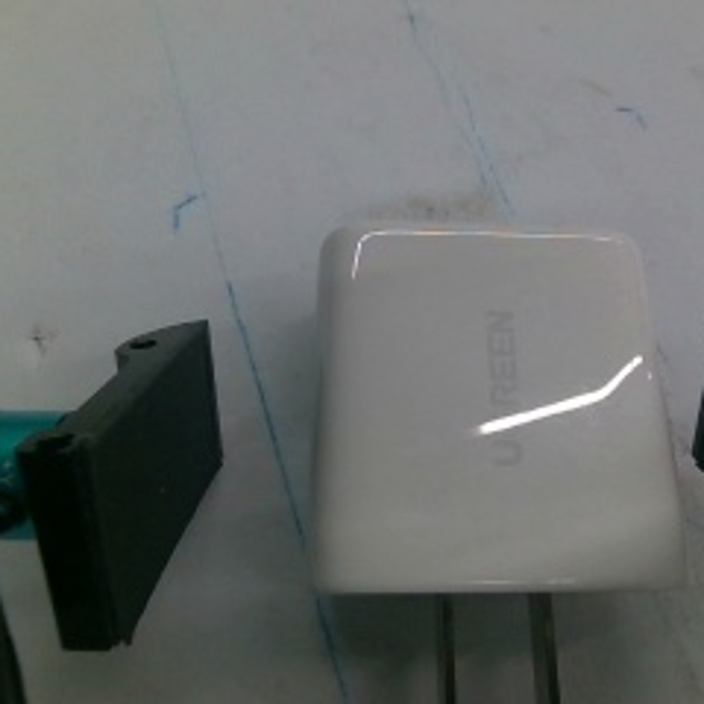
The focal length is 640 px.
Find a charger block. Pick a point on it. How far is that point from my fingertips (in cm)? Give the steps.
Where the fingertips would meet: at (456, 394), depth ≈ 11.4 cm
Charger block: at (494, 476), depth ≈ 7.5 cm
Forward = object depth - fingertip depth = 7.5 - 11.4 = -3.9 cm
Right of the fingertips ≈ 0.1 cm
Down from the fingertips ≈ 0.7 cm
Total distance = sqrt(forward^2 + right^2 + down^2) = sqrt((-3.9)^2 + 0.1^2 + 0.7^2) = 4.0 cm
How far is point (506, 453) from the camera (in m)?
0.08
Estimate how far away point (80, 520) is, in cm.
6.1
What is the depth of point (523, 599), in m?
0.10
